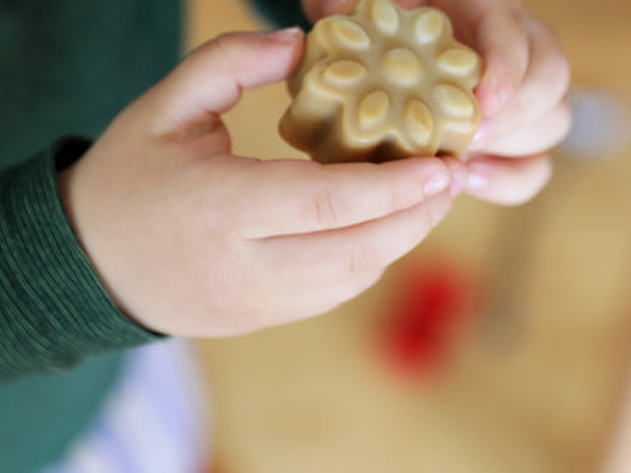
Where along the depth axis is the tan soap bar at (x=383, y=86), counting from the camera? No need to be exact. Write numbers in words.

fourteen inches

Give an estimate of the distance between the spot at pixel (x=112, y=61) and the tan soap bar at (x=383, y=86). No need to be exact. Write numbers in words.

seven inches

depth from camera for the spot at pixel (x=112, y=61)
No need to be exact. Write numbers in words.

twenty inches

Guess how far the spot at pixel (x=206, y=212) is from the lens. No need to be exact. Write numbers in words.

thirteen inches

Quick one: depth of the spot at pixel (x=372, y=86)? No need to be exact. Write numbers in words.

fourteen inches

